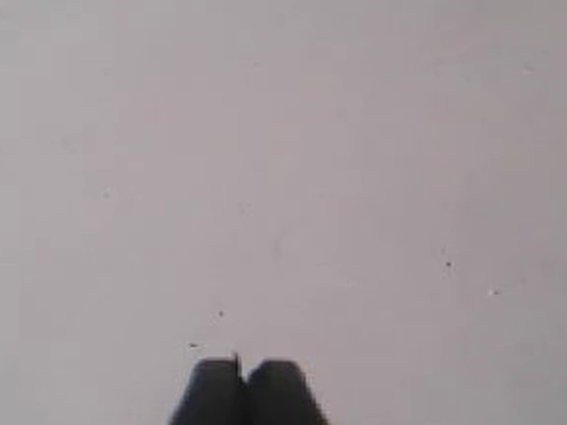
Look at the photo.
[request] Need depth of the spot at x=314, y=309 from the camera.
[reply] 31.9 cm
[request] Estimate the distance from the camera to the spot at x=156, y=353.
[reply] 31.9 cm
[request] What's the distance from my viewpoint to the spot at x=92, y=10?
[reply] 51.7 cm
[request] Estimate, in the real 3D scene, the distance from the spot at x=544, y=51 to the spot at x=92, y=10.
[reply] 24.7 cm
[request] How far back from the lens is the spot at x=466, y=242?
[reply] 32.6 cm
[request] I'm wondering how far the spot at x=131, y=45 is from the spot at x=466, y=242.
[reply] 22.5 cm
